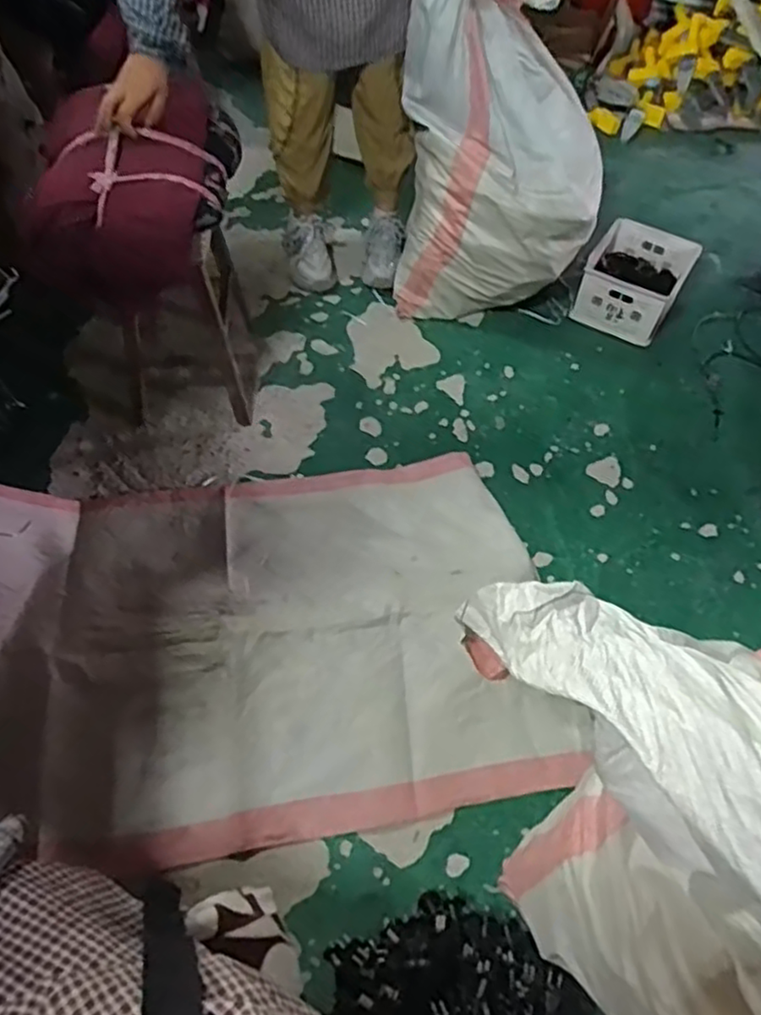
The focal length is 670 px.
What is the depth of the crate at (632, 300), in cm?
173.2
